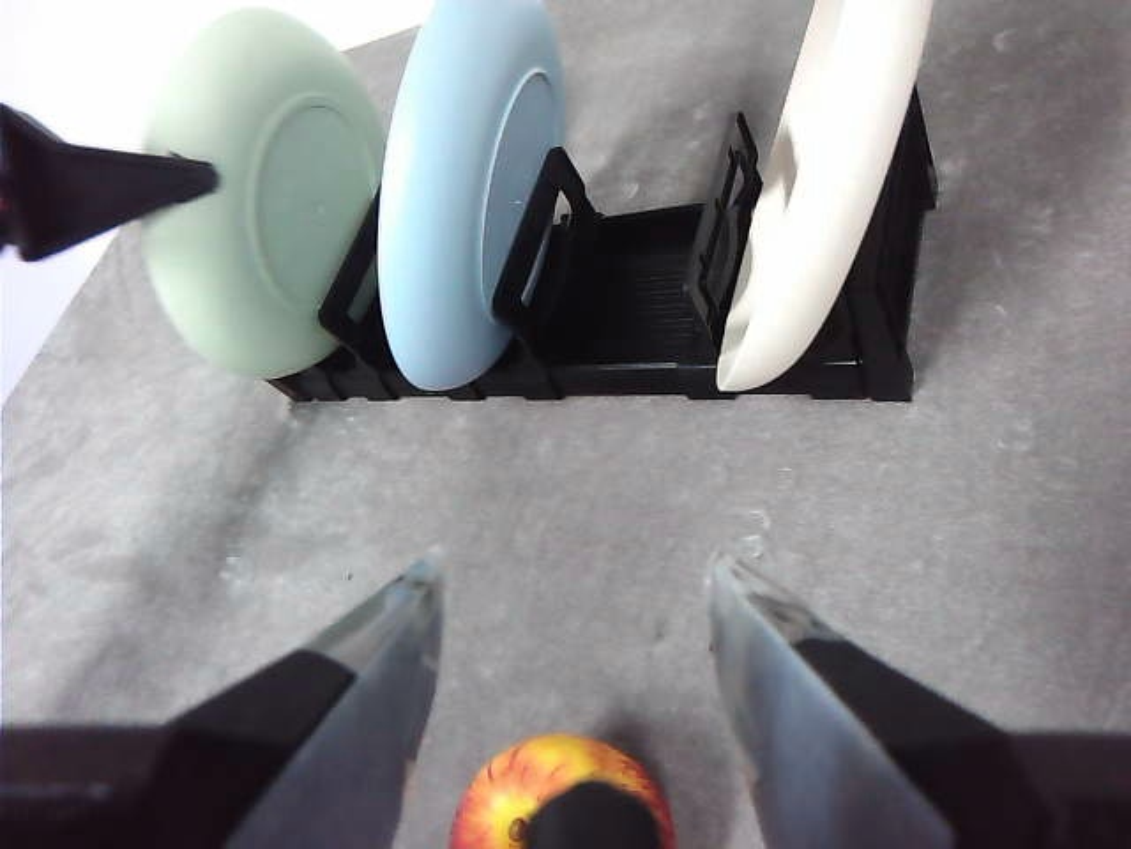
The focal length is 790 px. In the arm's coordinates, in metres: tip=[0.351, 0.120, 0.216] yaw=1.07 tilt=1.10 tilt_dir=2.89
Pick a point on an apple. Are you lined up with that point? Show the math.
Apple: pixel (536, 770)
Going straight down, the gripper lands at: (826, 828)
Gap right in the image: about -0.082 m
Gap up in the image: about 0.012 m
Image right, in the arm's axes = (cos(yaw), sin(yaw)) = (cos(1.07), sin(1.07)) = (0.480, 0.877)
Image up, in the arm's axes = (-sin(yaw), cos(yaw)) = (-0.877, 0.480)
Move = gap right * image right + gap up * image up = -0.082 * (0.480, 0.877) + 0.012 * (-0.877, 0.480) = (-0.050, -0.066) m
Goal = tip + move = (0.351, 0.120) + (-0.050, -0.066) = (0.301, 0.054) m
Length of the move = sqrt((-0.050)^2 + (-0.066)^2) = 0.083 m
Lined up (within 0.02 m)? 0.083 >= 0.02, so no
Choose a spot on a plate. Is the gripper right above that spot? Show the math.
Plate: pixel (478, 124)
Going straight down, the gripper lands at: (826, 828)
Gap right in the image: about -0.064 m
Gap up in the image: about 0.231 m
Image right, in the arm's axes = (cos(yaw), sin(yaw)) = (cos(1.07), sin(1.07)) = (0.480, 0.877)
Image up, in the arm's axes = (-sin(yaw), cos(yaw)) = (-0.877, 0.480)
Move = gap right * image right + gap up * image up = -0.064 * (0.480, 0.877) + 0.231 * (-0.877, 0.480) = (-0.233, 0.055) m
Goal = tip + move = (0.351, 0.120) + (-0.233, 0.055) = (0.118, 0.175) m
Length of the move = sqrt((-0.233)^2 + 0.055^2) = 0.239 m
Lined up (within 0.02 m)? 0.239 >= 0.02, so no
